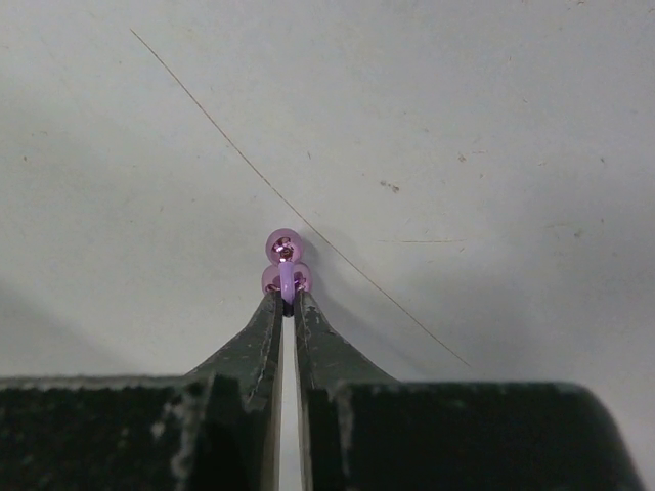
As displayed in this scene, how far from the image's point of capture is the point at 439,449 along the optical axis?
3.2cm

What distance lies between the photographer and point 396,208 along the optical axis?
0.161m

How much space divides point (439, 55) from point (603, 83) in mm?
60

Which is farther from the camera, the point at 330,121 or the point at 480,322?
the point at 480,322

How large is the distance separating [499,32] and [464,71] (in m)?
0.015

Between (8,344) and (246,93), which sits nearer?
(246,93)

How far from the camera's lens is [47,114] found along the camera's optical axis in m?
0.122

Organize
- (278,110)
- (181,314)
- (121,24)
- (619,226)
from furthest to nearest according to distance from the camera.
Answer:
(619,226)
(181,314)
(278,110)
(121,24)

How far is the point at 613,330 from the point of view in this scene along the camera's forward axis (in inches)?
8.43

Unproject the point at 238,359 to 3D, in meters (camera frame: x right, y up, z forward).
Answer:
(-0.017, -0.022, 0.084)

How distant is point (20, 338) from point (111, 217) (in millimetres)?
63

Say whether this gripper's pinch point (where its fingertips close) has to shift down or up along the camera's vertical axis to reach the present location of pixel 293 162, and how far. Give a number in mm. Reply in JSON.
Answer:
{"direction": "up", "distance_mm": 45}

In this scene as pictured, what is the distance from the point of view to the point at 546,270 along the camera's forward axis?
18.8 cm

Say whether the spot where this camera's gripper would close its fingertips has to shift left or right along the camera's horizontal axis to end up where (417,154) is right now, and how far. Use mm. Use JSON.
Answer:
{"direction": "right", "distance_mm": 43}

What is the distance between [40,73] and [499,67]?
0.454 feet

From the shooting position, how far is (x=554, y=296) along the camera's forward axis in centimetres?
19.6

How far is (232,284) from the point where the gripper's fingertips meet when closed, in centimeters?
2.6

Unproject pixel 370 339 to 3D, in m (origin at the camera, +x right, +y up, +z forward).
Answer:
(0.018, -0.040, 0.188)

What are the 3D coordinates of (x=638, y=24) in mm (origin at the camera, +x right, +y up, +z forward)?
(97, 70, 147)

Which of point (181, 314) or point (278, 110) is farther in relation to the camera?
point (181, 314)

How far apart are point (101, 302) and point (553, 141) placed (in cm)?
17.1

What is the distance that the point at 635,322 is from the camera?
21.4cm

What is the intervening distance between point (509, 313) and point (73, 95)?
184 mm

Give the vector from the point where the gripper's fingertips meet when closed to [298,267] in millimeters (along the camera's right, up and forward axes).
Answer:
(3, 10, 1)

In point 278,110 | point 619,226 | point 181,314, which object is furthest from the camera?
point 619,226

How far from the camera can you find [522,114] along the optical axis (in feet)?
0.503

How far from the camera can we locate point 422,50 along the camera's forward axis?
13.7cm
